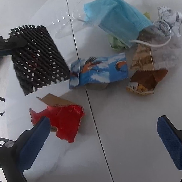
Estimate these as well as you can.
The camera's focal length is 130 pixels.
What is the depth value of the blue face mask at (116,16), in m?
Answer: 0.208
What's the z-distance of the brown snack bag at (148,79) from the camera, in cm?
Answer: 18.9
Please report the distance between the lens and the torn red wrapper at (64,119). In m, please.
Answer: 0.178
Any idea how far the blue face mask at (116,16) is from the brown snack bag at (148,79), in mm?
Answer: 121
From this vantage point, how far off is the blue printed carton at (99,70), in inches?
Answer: 8.2
